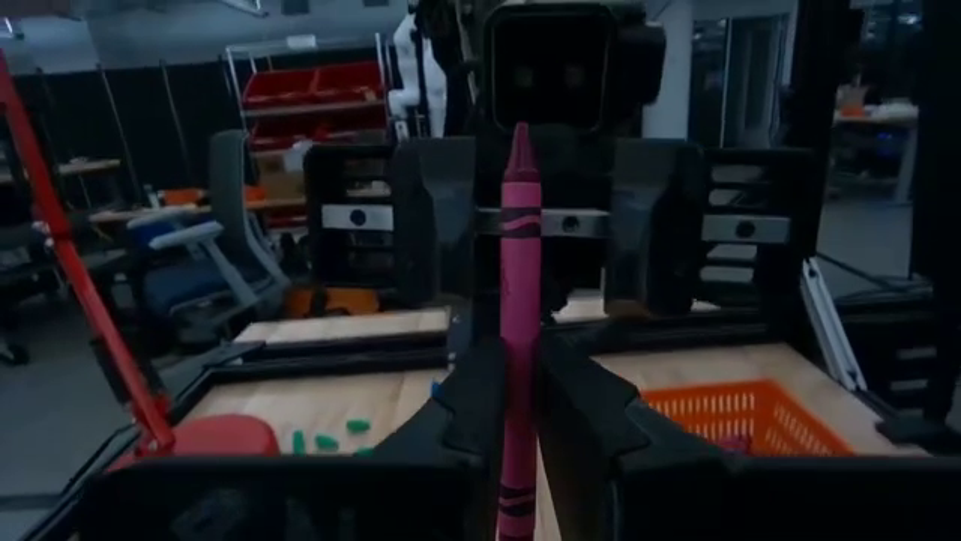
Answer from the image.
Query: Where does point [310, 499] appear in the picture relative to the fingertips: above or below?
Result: below
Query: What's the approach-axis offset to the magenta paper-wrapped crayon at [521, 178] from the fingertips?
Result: approx. 0.2 inches
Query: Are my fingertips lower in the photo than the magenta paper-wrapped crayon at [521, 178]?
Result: yes
